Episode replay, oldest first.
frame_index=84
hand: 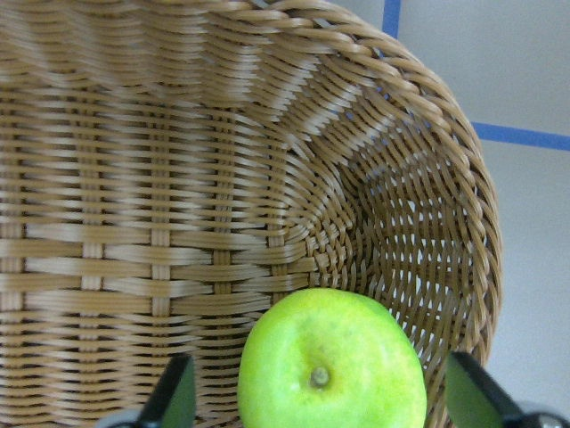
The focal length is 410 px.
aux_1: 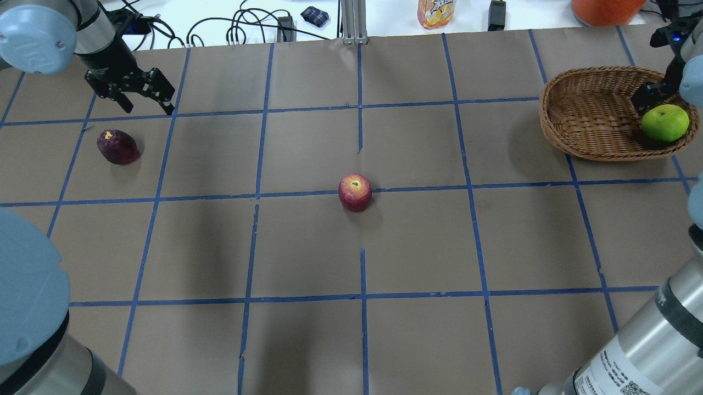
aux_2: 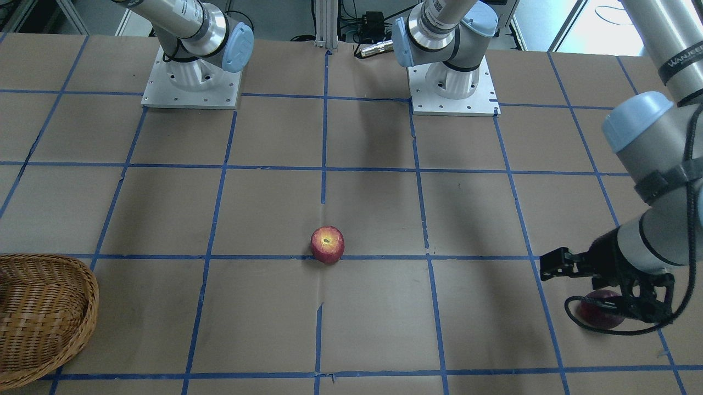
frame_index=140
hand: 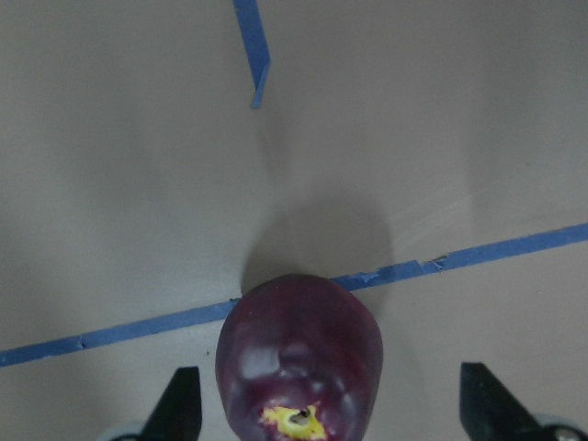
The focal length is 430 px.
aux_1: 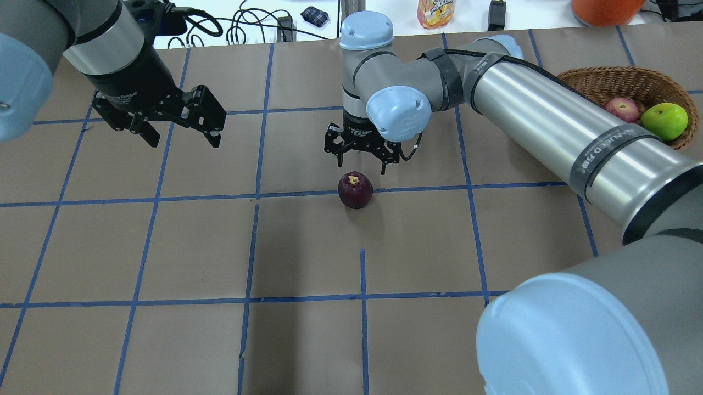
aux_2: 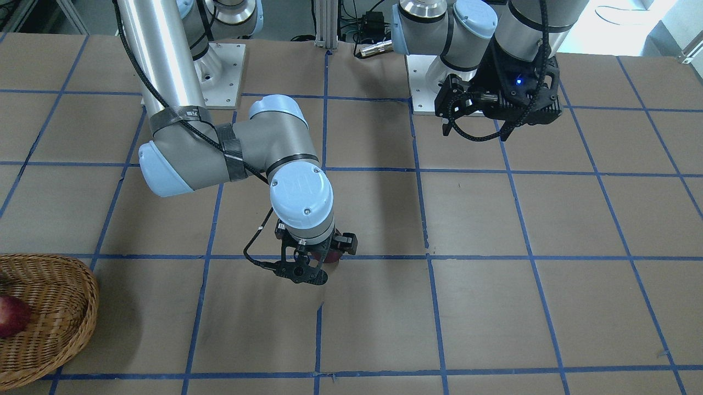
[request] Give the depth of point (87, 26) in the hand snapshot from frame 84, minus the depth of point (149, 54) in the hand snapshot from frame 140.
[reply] -3.2 cm
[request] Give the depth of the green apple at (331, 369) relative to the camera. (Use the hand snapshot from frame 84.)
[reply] 17.7 cm
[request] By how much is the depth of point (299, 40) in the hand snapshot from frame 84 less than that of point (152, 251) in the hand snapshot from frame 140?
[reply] 5.6 cm
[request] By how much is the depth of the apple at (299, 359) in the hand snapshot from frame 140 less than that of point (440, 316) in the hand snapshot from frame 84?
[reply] 4.8 cm
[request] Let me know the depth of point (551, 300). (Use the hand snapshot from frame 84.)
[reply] 29.6 cm
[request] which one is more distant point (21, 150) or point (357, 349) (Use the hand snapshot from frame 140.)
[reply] point (21, 150)
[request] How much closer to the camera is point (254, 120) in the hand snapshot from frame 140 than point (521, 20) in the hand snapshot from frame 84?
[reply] 6.4 cm
